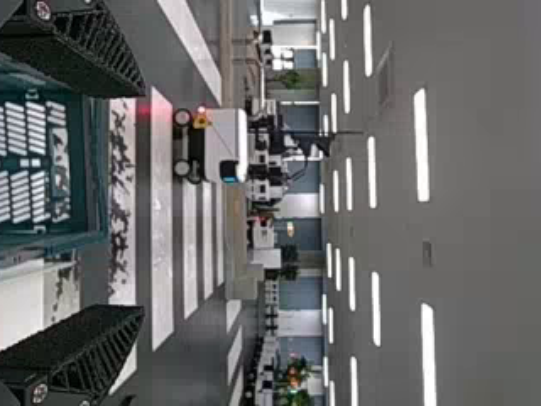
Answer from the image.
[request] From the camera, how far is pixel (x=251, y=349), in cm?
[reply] 1034.5 centimetres
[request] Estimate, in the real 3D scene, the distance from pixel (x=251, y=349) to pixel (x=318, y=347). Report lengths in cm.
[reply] 377.4 centimetres
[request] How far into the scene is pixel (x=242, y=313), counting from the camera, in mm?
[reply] 8823 millimetres
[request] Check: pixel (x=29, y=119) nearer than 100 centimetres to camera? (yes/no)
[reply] Yes
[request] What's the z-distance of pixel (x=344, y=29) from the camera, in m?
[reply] 8.714 metres
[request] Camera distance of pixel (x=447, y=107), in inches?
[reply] 137.9 inches
